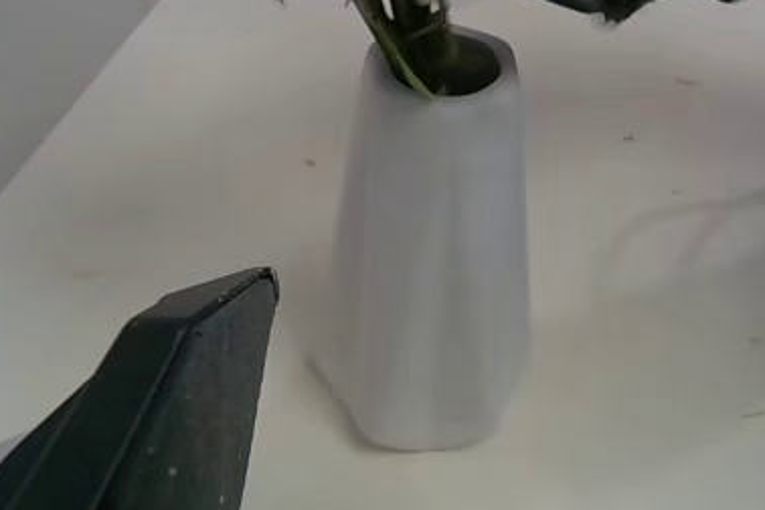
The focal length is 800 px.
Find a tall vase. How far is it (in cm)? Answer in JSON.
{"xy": [432, 231], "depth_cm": 21.8}
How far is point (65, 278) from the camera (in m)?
0.331
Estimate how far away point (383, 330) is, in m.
0.243
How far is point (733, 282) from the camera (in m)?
0.350
